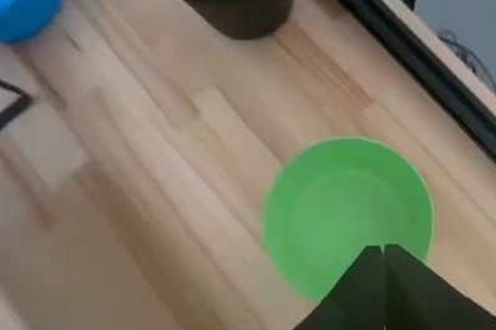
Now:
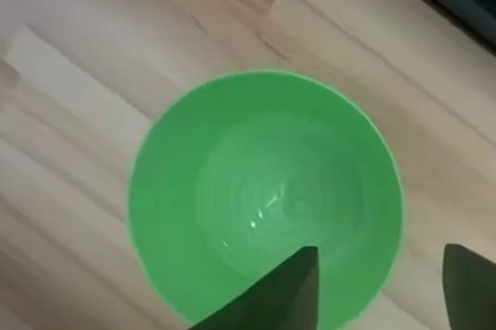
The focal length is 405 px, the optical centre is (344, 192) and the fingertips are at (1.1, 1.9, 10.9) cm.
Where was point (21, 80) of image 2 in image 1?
[200, 116]
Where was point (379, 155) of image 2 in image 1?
[425, 211]
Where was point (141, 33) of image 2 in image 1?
[283, 105]
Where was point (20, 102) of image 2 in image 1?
[194, 129]
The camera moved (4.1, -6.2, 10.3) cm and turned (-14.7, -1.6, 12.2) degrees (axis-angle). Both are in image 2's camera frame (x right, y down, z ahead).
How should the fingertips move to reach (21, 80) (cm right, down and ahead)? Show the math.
In image 1: (200, 116)
Lens distortion: small
With the camera's turn undone = (200, 116) rotated by (14.7, 1.6, -12.2) degrees = (177, 37)
Shift in x = 177 - 21 = 156 px
Pixels from centre = 177 - 344 = -167 px
Depth = (focal length * move right - pixels from centre * move ahead) / shift = (405 * 4.1 - (-167) * 10.3) / 156 = (1660.5 - (-1720.1)) / 156 = 3380.6 / 156 = 21.7 cm
Right of the camera ~ -17.5 cm
Down from the camera ~ -6.1 cm
From the fingertips = (right, down, depth) - fingertips = (-17.5, -6.1, 21.7) - (1.1, 1.9, 10.9) = (-18.6, -8.0, 10.8) cm
Is that point where the fingertips would close? no
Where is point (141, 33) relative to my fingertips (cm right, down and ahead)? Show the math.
In image 1: (283, 105)
Lens distortion: small
With the camera's turn undone = (283, 105) rotated by (14.7, 1.6, -12.2) degrees = (259, 4)
Shift in x = 259 - 141 = 118 px
Pixels from centre = 259 - 344 = -85 px
Depth = (focal length * move right - pixels from centre * move ahead) / shift = (405 * 4.1 - (-85) * 10.3) / 118 = (1660.5 - (-875.5)) / 118 = 2536 / 118 = 21.5 cm
Right of the camera ~ -10.9 cm
Down from the camera ~ -8.6 cm
From the fingertips = (right, down, depth) - fingertips = (-10.9, -8.6, 21.5) - (1.1, 1.9, 10.9) = (-12.0, -10.5, 10.6) cm
Is that point where the fingertips would close? no
